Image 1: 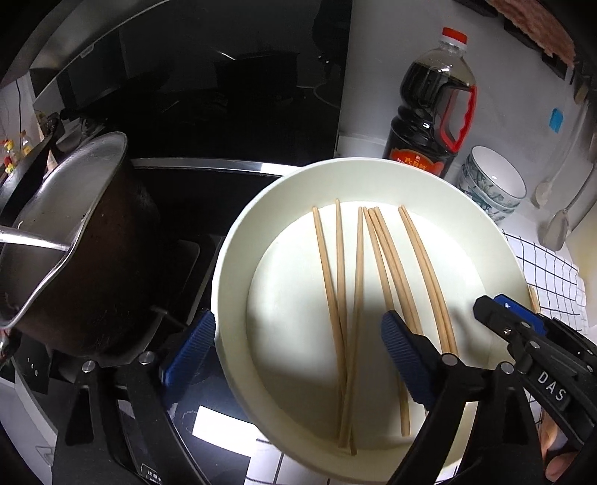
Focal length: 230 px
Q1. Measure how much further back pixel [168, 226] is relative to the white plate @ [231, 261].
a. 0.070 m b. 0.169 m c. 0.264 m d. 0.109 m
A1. d

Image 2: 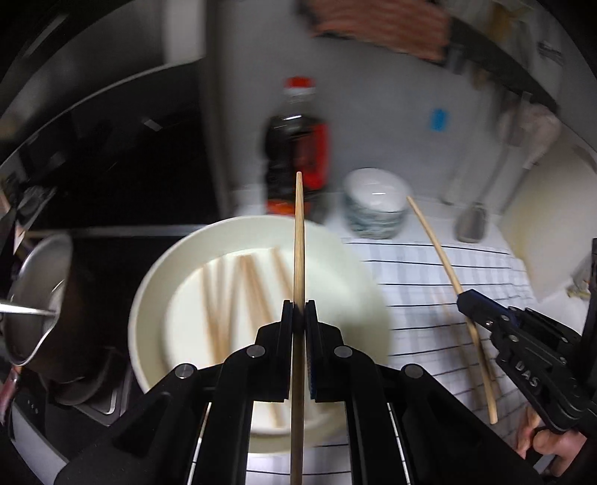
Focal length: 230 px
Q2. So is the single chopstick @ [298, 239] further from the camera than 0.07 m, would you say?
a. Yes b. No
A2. a

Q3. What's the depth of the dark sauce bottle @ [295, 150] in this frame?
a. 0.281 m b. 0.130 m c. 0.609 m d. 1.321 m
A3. a

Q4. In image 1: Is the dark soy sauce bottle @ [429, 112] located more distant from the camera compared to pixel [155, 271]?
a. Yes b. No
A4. a

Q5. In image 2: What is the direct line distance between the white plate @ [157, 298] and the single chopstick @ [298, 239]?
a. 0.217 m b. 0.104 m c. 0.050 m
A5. a

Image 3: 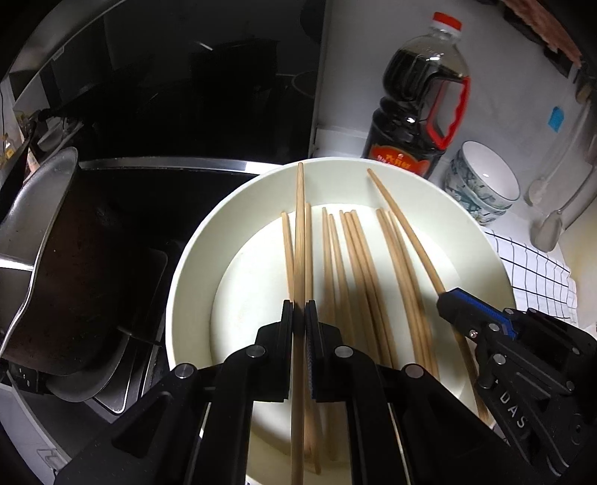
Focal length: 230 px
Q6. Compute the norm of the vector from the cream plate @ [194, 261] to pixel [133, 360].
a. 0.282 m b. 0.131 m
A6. b

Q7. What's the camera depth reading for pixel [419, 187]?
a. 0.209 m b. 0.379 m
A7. a

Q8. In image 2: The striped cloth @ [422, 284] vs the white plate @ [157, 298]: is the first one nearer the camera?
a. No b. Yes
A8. a

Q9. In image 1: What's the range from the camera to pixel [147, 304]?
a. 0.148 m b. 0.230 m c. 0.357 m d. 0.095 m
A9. a

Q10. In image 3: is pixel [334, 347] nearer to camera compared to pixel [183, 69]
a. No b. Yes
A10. b

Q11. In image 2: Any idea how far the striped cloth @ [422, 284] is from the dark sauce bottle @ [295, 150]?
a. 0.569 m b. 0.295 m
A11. b

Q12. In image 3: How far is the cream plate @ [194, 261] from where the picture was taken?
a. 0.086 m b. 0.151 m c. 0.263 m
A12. b

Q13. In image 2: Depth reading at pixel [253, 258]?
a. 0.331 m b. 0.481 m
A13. a

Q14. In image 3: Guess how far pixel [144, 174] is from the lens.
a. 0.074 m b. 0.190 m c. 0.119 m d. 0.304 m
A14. d

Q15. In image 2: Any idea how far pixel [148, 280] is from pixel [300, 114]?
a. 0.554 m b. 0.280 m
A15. b

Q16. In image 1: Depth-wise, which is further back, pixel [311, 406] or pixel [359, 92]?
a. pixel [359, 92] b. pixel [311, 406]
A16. a

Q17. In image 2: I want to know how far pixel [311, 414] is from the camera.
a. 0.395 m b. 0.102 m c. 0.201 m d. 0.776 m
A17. c

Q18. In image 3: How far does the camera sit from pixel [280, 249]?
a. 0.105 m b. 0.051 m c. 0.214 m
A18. c

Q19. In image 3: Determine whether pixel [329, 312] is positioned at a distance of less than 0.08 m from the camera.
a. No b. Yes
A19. a

